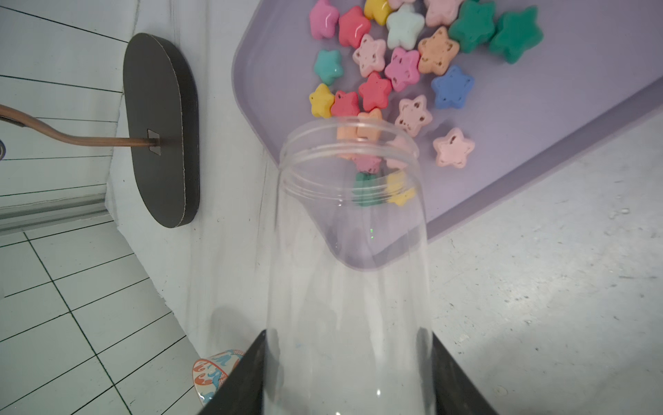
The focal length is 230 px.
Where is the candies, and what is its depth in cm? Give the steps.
Position in the image: (401, 69)
Endpoints: (384, 69), (417, 69)
Span in the image = 417 - 384 = 33 px
True span ≈ 2.0 cm
Distance from the camera = focal length * true span / span in the image = 230 * 2.0 / 33 = 13.9 cm
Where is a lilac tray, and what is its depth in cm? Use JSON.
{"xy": [537, 119], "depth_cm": 13.0}
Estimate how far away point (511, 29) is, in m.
0.118
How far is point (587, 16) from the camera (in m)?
0.112
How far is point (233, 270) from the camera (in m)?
0.295
